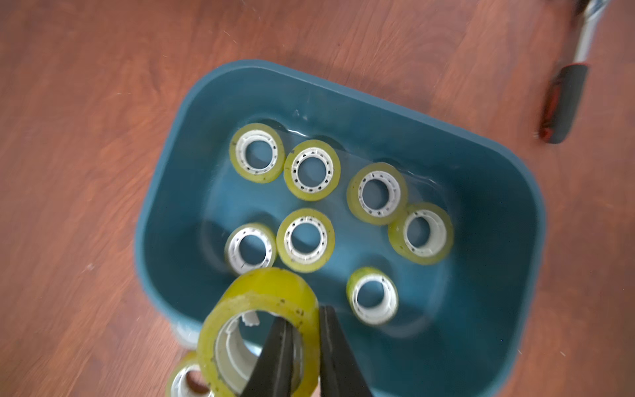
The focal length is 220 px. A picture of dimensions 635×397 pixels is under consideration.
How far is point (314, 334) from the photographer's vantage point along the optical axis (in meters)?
0.080

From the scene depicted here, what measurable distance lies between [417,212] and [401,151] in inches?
1.97

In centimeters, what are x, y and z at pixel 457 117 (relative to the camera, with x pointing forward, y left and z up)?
(21.6, -14.4, 7.2)

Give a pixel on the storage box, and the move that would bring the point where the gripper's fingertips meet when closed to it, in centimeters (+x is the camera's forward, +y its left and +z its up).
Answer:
(498,212), offset (7.2, -14.2, 3.9)

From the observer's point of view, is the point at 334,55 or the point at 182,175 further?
the point at 334,55

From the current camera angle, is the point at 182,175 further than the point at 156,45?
No

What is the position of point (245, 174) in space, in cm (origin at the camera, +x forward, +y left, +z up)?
(18.9, 5.5, 1.7)

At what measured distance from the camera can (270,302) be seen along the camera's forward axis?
3.08 inches

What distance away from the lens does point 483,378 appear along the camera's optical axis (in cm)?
14.3

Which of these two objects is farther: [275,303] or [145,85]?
[145,85]

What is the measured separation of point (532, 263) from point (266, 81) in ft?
0.686

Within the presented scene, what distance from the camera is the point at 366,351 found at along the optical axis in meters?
0.171

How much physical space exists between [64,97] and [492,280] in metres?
0.395

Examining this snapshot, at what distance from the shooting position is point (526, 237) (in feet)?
0.483

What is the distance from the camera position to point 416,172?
0.203m

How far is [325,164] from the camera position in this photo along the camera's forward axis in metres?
0.196

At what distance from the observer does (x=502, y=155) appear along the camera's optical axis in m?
0.145

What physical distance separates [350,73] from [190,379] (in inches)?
11.79
